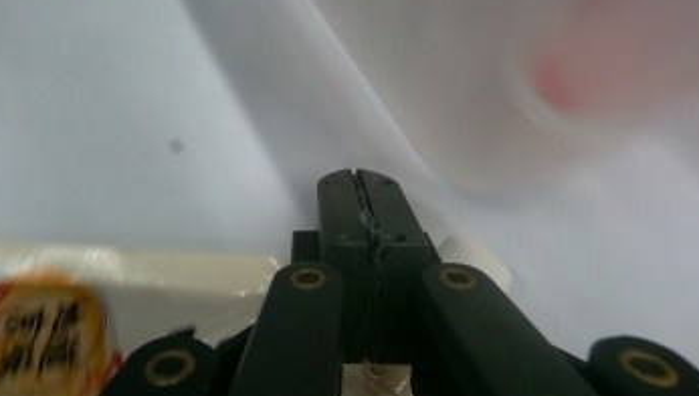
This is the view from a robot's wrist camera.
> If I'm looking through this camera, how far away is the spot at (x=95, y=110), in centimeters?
12.1
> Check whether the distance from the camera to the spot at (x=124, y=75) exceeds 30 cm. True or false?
false
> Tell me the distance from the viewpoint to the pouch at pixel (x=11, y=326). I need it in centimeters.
8.5
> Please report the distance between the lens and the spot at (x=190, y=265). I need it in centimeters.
9.6
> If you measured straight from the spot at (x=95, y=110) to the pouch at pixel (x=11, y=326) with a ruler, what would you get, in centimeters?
6.3
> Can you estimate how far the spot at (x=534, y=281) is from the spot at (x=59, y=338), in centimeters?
11.0
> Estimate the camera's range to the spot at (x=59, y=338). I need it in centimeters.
8.5
